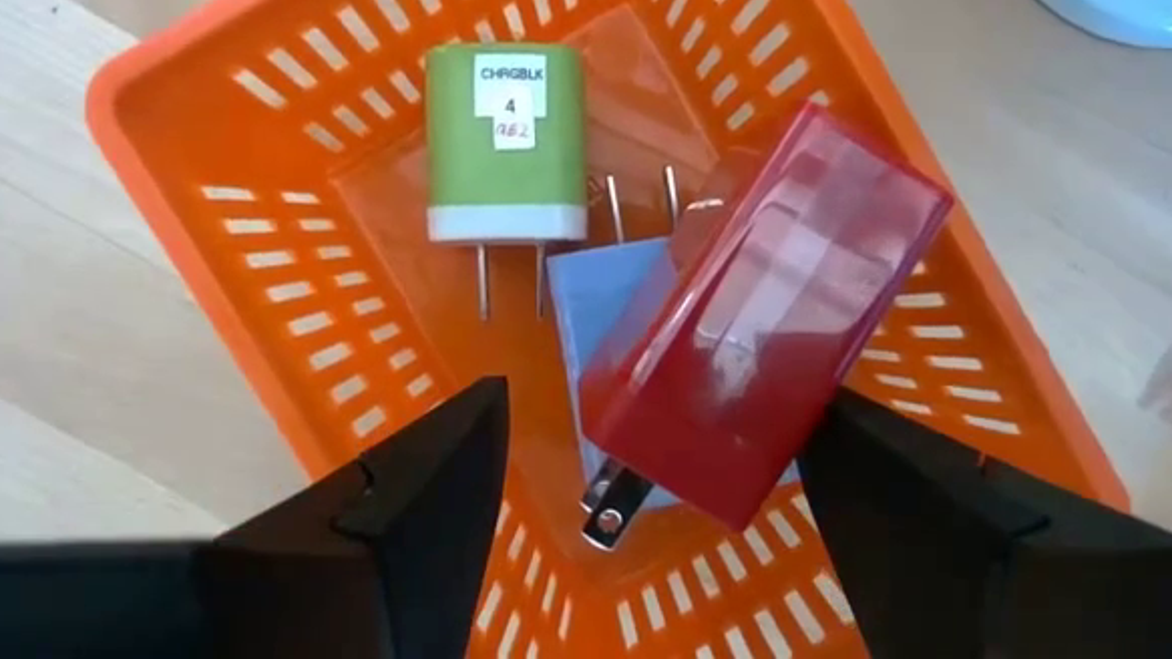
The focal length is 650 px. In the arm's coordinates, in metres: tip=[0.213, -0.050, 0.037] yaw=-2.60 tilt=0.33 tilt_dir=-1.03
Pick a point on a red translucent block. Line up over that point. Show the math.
Red translucent block: at (760, 318)
Where the gripper would land: (660, 404)
Error right in the image ≈ 0.011 m
Error up in the image ≈ 0.016 m
Image right, in the arm's axes = (cos(yaw), sin(yaw)) = (cos(-2.60), sin(-2.60)) = (-0.857, -0.516)
Image up, in the arm's axes = (-sin(yaw), cos(yaw)) = (0.516, -0.857)
Move = error right * image right + error up * image up = 0.011 * (-0.857, -0.516) + 0.016 * (0.516, -0.857) = (-0.001, -0.019) m
Goal = tip + move = (0.213, -0.050) + (-0.001, -0.019) = (0.212, -0.069) m
Distance to move = sqrt((-0.001)^2 + (-0.019)^2) = 0.019 m
Lined up before the move (within 0.02 m)? 0.019 < 0.02, so yes
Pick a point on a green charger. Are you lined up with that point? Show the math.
Green charger: at (493, 145)
Where the gripper would land: (660, 404)
Error right in the image ≈ -0.030 m
Error up in the image ≈ 0.046 m
Image right, in the arm's axes = (cos(yaw), sin(yaw)) = (cos(-2.60), sin(-2.60)) = (-0.857, -0.516)
Image up, in the arm's axes = (-sin(yaw), cos(yaw)) = (0.516, -0.857)
Move = error right * image right + error up * image up = -0.030 * (-0.857, -0.516) + 0.046 * (0.516, -0.857) = (0.049, -0.024) m
Goal = tip + move = (0.213, -0.050) + (0.049, -0.024) = (0.262, -0.074) m
Distance to move = sqrt(0.049^2 + (-0.024)^2) = 0.055 m
Lined up (within 0.02 m)? 0.055 >= 0.02, so no
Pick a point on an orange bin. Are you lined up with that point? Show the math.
Orange bin: at (200, 77)
Where the gripper would land: (660, 404)
Error right in the image ≈ -0.076 m
Error up in the image ≈ 0.054 m
Image right, in the arm's axes = (cos(yaw), sin(yaw)) = (cos(-2.60), sin(-2.60)) = (-0.857, -0.516)
Image up, in the arm's axes = (-sin(yaw), cos(yaw)) = (0.516, -0.857)
Move = error right * image right + error up * image up = -0.076 * (-0.857, -0.516) + 0.054 * (0.516, -0.857) = (0.093, -0.007) m
Goal = tip + move = (0.213, -0.050) + (0.093, -0.007) = (0.306, -0.057) m
Distance to move = sqrt(0.093^2 + (-0.007)^2) = 0.093 m
Lined up (within 0.02 m)? 0.093 >= 0.02, so no
